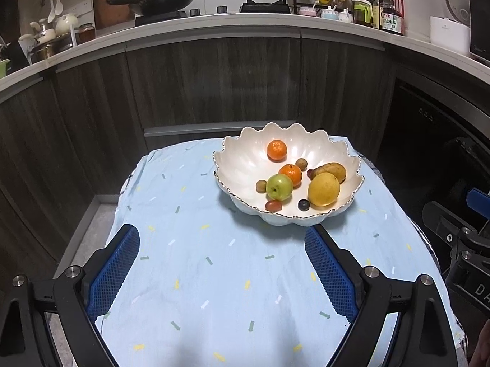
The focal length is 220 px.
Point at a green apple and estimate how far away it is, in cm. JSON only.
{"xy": [279, 184], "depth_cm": 36.3}
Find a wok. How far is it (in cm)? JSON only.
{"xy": [173, 0], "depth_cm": 70.0}
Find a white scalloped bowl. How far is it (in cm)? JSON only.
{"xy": [243, 162], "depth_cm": 47.3}
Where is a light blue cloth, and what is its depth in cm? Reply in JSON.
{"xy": [223, 301], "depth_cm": 25.0}
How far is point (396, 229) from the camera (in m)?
0.291
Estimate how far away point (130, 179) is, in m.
0.464
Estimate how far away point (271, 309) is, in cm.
23.4
